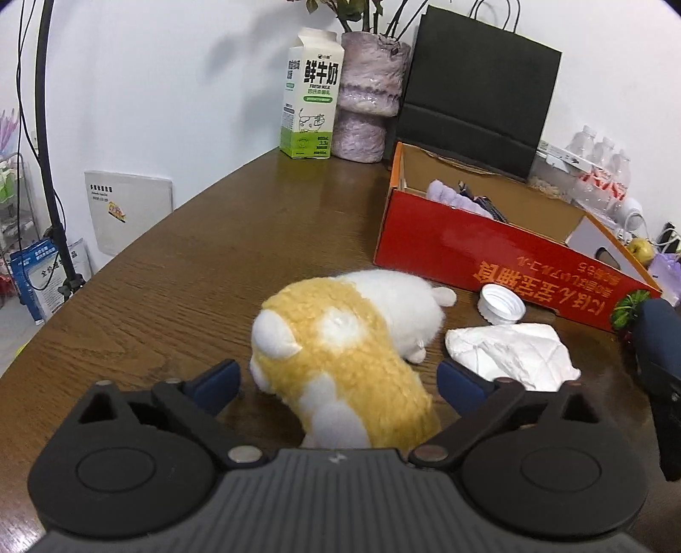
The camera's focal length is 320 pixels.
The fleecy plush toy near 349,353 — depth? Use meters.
Approx. 0.115m.

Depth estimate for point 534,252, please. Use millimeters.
Approx. 223mm.

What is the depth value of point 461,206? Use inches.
Approx. 11.5in.

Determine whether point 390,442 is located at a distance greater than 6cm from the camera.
Yes.

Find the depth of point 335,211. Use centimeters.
Approx. 35.2cm.

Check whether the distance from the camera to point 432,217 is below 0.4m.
Yes.

